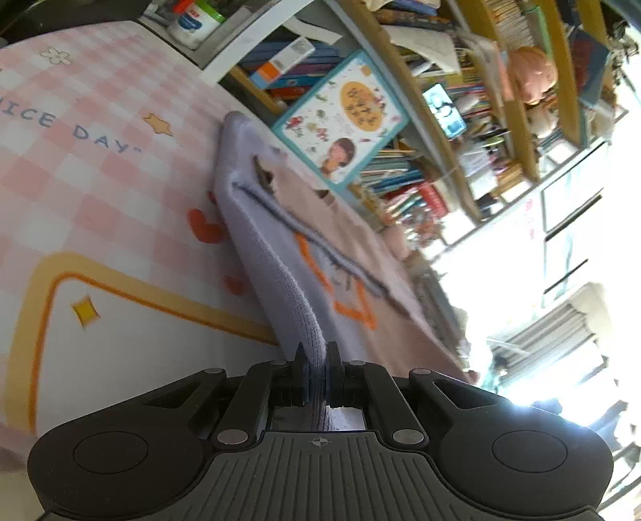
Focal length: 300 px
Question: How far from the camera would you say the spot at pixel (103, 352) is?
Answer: approximately 4 inches

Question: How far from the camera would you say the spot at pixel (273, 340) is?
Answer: approximately 8 inches

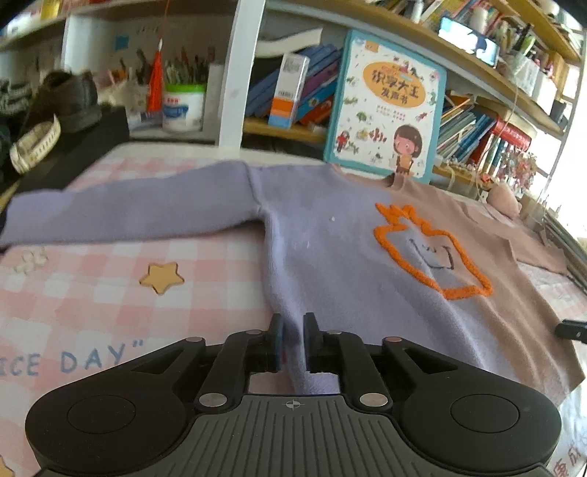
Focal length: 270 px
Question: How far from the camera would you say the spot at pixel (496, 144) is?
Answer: approximately 23 inches

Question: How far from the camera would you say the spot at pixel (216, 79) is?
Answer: approximately 17 inches

